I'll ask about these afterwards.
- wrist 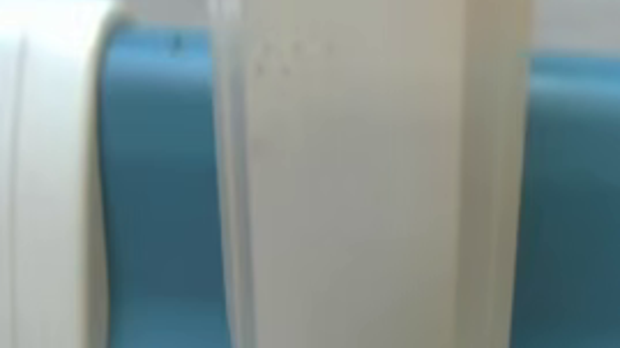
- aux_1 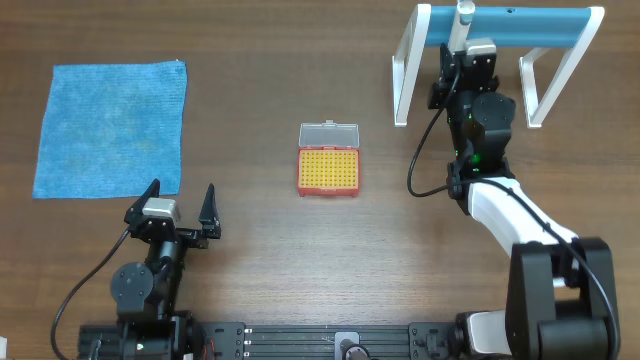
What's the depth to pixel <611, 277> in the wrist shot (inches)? 3.9 inches
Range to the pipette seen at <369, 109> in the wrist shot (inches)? 2.2 inches
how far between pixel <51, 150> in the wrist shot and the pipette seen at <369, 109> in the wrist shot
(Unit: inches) 2.3 inches
